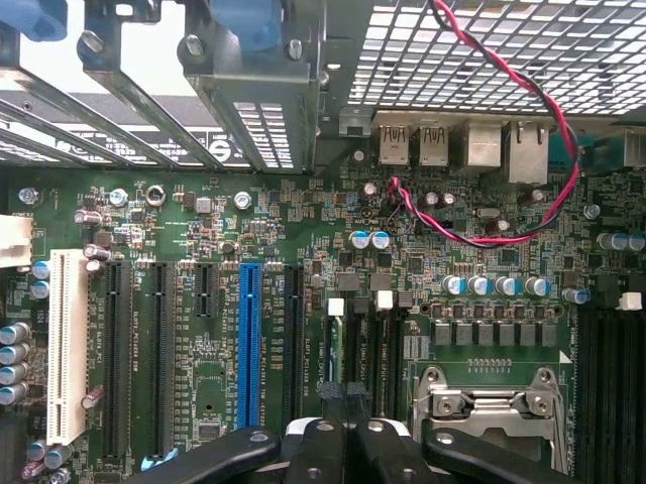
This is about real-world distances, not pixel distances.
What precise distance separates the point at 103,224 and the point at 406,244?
0.473 ft

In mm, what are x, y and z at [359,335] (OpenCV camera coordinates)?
(18, 42, 187)

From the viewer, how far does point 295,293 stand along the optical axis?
7.19 inches

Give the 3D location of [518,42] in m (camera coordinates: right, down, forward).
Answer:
(0.051, -0.053, 0.103)

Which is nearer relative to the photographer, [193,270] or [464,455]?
[464,455]

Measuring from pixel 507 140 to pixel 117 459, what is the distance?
228mm

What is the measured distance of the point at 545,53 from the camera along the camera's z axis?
0.11 metres

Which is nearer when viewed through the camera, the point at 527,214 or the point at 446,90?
the point at 446,90

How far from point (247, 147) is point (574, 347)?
0.597 ft

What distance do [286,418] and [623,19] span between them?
0.18 m

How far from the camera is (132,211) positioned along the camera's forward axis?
187 mm

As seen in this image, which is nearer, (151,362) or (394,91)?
(394,91)

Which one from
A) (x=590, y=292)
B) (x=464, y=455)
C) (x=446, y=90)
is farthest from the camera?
(x=590, y=292)

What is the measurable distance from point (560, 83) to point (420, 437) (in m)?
0.16

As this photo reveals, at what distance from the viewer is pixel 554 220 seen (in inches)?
7.64

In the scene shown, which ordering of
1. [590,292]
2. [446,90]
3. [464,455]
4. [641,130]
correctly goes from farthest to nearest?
[590,292], [641,130], [446,90], [464,455]

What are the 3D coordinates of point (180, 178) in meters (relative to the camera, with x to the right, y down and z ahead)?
(-0.067, -0.032, 0.188)

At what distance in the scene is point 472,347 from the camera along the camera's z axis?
0.633 ft

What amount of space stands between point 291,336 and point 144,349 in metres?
0.07

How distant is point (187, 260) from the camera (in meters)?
0.19

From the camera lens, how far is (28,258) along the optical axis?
183mm

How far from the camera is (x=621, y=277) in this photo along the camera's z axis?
0.640ft

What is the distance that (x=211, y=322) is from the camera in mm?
189
